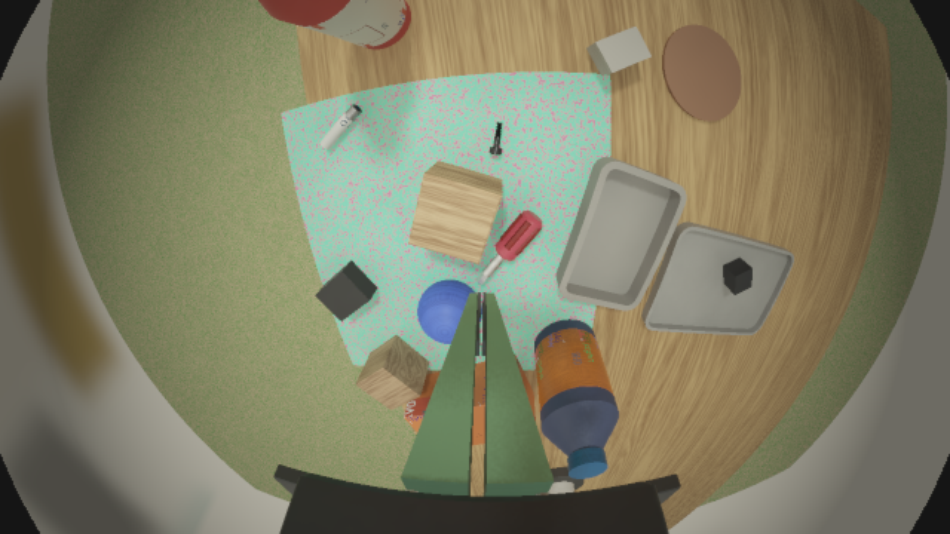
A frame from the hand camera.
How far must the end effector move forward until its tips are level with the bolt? 0.088 meters.
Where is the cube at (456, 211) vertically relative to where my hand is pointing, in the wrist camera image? Up 0.039 meters.
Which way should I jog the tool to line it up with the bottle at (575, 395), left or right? Right.
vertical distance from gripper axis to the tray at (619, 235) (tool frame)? Up 0.007 meters.
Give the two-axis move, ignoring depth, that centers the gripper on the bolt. Right 0.009 meters, up 0.078 meters.
